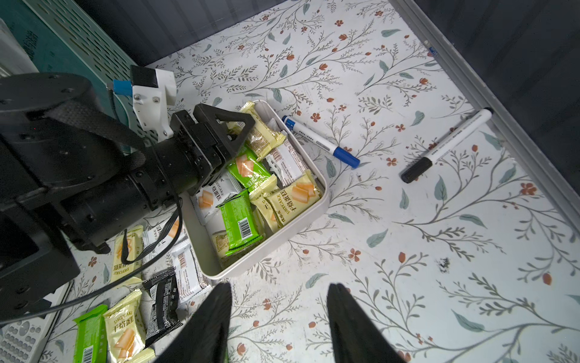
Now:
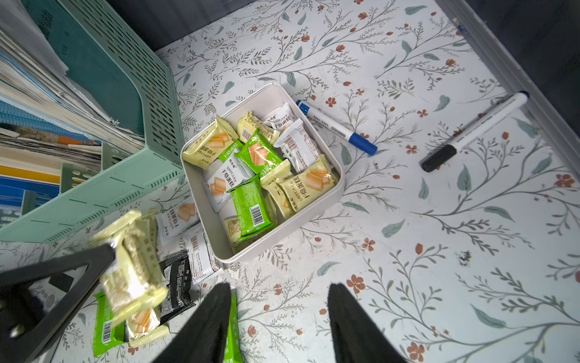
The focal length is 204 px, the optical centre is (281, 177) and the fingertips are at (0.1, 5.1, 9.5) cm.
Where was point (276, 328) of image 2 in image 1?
[266, 344]
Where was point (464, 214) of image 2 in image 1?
[441, 223]
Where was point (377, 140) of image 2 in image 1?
[359, 153]
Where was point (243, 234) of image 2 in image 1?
[231, 248]
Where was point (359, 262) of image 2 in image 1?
[345, 273]
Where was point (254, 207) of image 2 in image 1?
[242, 221]
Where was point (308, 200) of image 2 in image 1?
[295, 212]
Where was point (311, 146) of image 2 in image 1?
[295, 157]
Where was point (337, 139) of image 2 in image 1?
[322, 153]
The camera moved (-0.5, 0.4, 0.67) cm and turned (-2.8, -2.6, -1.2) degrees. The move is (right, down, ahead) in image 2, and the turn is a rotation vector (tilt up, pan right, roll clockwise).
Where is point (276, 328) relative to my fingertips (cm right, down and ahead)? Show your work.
In image 1: (266, 344)
Lens distortion: small
Without the rotation = (266, 344) rotated by (2.8, 2.6, 1.2) degrees = (272, 327)
Shift in x = 272 - 276 = -4 px, too small to triangulate
Estimated depth ~ 25.3 cm
Right of the camera ~ -0.5 cm
Down from the camera ~ 17.5 cm
Offset = (right, down, depth) - fingertips = (-0.5, 17.5, 25.3) - (0.1, 5.1, 9.5) = (-0.6, 12.4, 15.8) cm
Would the fingertips close on that exact spot? no
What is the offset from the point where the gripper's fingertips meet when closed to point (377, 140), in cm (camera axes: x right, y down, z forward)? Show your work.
In image 1: (359, 153)
Lens distortion: small
Without the rotation = (359, 153) rotated by (2.8, 2.6, 1.2) degrees = (371, 144)
Shift in x = 371 - 377 = -6 px, too small to triangulate
Estimated depth ~ 29.3 cm
Right of the camera ~ 13.9 cm
Down from the camera ~ -5.0 cm
Offset = (right, down, depth) - fingertips = (13.9, -5.0, 29.3) - (0.1, 5.1, 9.5) = (13.8, -10.1, 19.8) cm
Would the fingertips close on that exact spot? no
